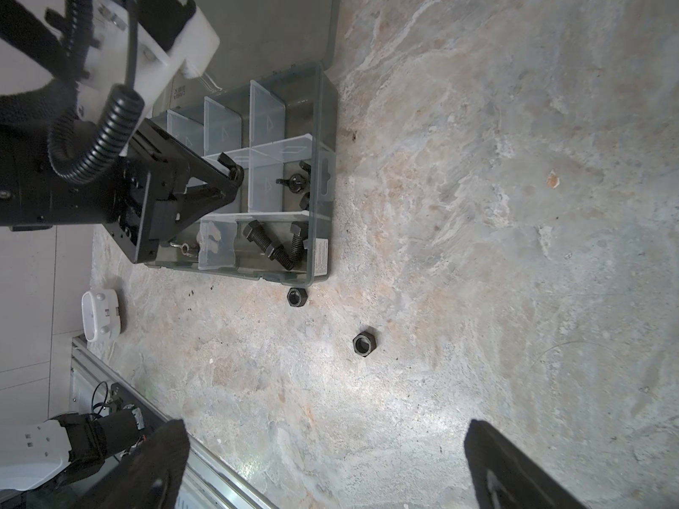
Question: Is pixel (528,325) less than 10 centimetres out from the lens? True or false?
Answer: false

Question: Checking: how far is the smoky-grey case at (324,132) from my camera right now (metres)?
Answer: Around 0.285 metres.

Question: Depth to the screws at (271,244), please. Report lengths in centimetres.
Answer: Somewhere near 32.8 centimetres.

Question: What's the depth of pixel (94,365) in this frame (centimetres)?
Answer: About 58.6 centimetres.

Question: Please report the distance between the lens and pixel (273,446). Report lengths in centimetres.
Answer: Somewhere near 35.0 centimetres.

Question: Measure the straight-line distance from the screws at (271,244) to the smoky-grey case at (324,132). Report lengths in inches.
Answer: About 5.0 inches apart.

